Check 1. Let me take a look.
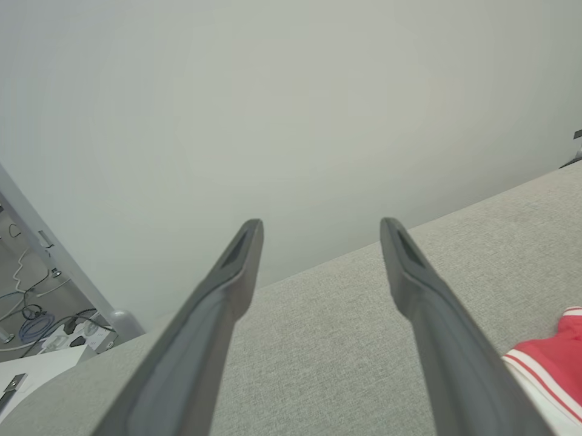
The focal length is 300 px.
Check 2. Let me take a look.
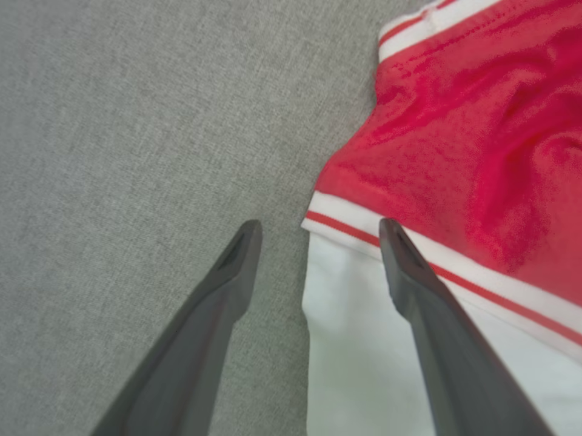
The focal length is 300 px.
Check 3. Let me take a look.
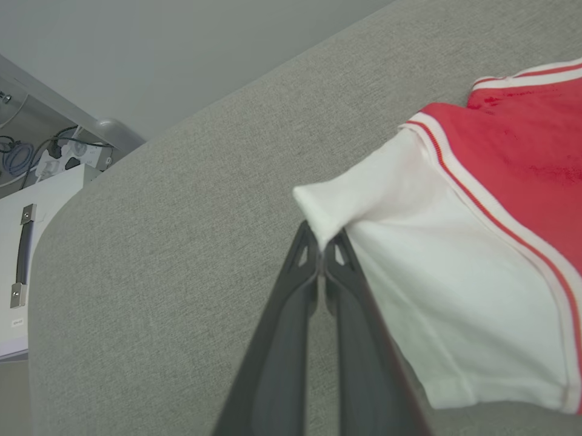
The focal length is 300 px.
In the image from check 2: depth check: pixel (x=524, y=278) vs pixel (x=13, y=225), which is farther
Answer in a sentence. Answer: Comparing pixel (x=13, y=225) and pixel (x=524, y=278), the more distant object is pixel (x=13, y=225).
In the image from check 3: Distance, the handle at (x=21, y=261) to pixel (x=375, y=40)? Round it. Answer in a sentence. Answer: The vector from the handle at (x=21, y=261) to pixel (x=375, y=40) has a length of 0.69m.
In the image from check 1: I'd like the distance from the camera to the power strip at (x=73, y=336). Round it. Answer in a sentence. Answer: Measured from the camera, the power strip at (x=73, y=336) is 0.93m away.
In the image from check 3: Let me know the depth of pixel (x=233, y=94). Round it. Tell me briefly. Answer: The photo places pixel (x=233, y=94) at a depth of 0.29m.
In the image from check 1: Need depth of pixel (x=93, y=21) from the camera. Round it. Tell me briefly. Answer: Pixel (x=93, y=21) appears at a camera distance of 0.39m.
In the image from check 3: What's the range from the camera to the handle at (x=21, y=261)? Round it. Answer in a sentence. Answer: The estimated depth of the handle at (x=21, y=261) from the camera is 0.55m.
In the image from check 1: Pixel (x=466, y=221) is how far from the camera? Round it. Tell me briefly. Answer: Pixel (x=466, y=221) lies at roughly 0.41m from the camera.
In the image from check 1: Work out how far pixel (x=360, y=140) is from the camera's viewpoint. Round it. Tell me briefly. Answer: The camera is separated from pixel (x=360, y=140) by 0.56m.
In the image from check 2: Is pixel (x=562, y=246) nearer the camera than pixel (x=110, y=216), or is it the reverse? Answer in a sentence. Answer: Looking at pixel (x=562, y=246) and pixel (x=110, y=216), what sits nearer the lens is pixel (x=562, y=246).
